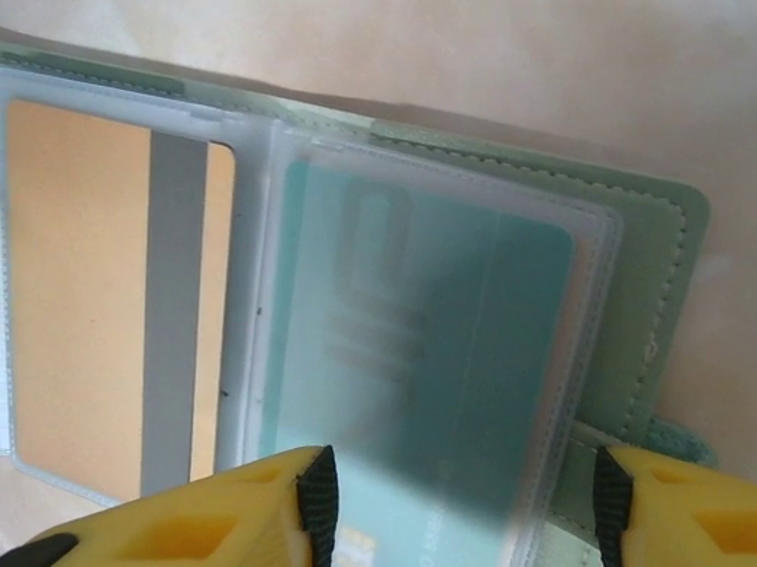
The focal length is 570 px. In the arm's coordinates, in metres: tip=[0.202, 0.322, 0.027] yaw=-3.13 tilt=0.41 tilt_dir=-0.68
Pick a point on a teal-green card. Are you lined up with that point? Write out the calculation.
Teal-green card: at (419, 341)
Where the gripper would land: (483, 444)
Error right in the picture ≈ -0.013 m
Error up in the picture ≈ 0.017 m
Picture right, in the arm's axes = (cos(yaw), sin(yaw)) = (cos(-3.13), sin(-3.13)) = (-1.000, -0.012)
Picture up, in the arm's axes = (-sin(yaw), cos(yaw)) = (0.012, -1.000)
Move = error right * picture right + error up * picture up = -0.013 * (-1.000, -0.012) + 0.017 * (0.012, -1.000) = (0.013, -0.017) m
Target = tip + move = (0.202, 0.322) + (0.013, -0.017) = (0.215, 0.305) m
Length of the move = sqrt(0.013^2 + (-0.017)^2) = 0.021 m
Lined up (within 0.02 m)? 0.021 >= 0.02, so no
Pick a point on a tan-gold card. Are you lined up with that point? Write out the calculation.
Tan-gold card: at (86, 282)
Where the gripper would land: (483, 444)
Error right in the picture ≈ -0.087 m
Error up in the picture ≈ 0.025 m
Picture right, in the arm's axes = (cos(yaw), sin(yaw)) = (cos(-3.13), sin(-3.13)) = (-1.000, -0.012)
Picture up, in the arm's axes = (-sin(yaw), cos(yaw)) = (0.012, -1.000)
Move = error right * picture right + error up * picture up = -0.087 * (-1.000, -0.012) + 0.025 * (0.012, -1.000) = (0.087, -0.024) m
Target = tip + move = (0.202, 0.322) + (0.087, -0.024) = (0.289, 0.298) m
Length of the move = sqrt(0.087^2 + (-0.024)^2) = 0.090 m
Lined up (within 0.02 m)? 0.090 >= 0.02, so no
